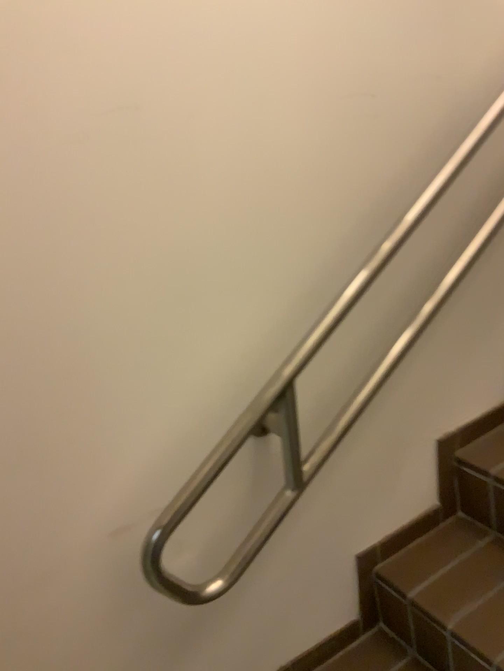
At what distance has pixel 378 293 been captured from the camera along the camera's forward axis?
1134 millimetres

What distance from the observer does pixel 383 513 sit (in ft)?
4.27

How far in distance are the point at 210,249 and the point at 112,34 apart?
327 millimetres

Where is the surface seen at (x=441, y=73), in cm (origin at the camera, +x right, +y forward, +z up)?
(37, 110, 50)

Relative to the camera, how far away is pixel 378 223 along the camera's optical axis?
1.09 m

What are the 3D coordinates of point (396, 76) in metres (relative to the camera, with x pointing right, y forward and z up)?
(0.27, 1.03, 0.46)

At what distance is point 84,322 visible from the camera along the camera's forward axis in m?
0.81

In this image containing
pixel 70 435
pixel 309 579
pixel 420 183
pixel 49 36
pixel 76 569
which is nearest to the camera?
pixel 49 36

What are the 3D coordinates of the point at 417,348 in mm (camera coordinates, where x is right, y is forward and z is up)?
(364, 1235, -45)

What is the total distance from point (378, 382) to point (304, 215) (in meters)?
0.34

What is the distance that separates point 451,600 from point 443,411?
16.1 inches

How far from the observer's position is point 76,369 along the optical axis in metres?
0.82

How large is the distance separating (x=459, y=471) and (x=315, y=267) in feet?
2.19

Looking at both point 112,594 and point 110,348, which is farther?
point 112,594

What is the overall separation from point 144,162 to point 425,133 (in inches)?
23.5

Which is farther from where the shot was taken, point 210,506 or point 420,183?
point 420,183

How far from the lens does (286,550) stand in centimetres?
114

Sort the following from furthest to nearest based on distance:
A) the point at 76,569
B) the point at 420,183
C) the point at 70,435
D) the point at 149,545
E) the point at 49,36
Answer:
the point at 420,183
the point at 149,545
the point at 76,569
the point at 70,435
the point at 49,36

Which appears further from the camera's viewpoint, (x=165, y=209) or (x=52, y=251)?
(x=165, y=209)

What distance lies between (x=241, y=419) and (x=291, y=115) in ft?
1.65

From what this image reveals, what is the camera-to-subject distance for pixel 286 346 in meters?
1.02

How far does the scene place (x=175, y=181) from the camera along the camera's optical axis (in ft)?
2.77

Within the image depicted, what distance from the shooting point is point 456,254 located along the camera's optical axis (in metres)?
1.27
